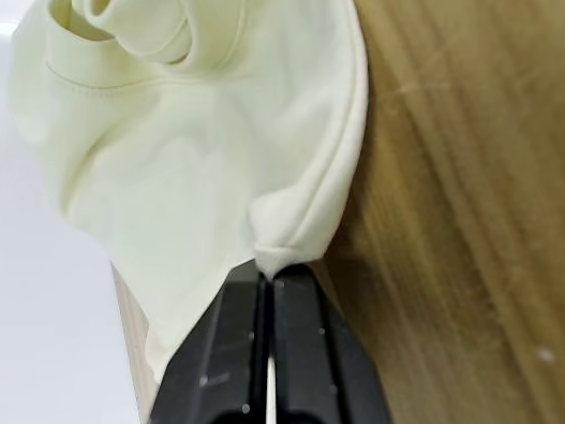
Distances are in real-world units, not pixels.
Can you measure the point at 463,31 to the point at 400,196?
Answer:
Approx. 4 centimetres.
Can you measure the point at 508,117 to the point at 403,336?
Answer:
Approx. 6 centimetres.
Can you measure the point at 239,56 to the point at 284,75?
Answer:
Approx. 2 centimetres.
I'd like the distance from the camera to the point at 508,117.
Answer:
Approx. 7 centimetres.
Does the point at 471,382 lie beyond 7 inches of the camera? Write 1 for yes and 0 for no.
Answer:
0
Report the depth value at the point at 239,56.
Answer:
Approx. 11 centimetres.
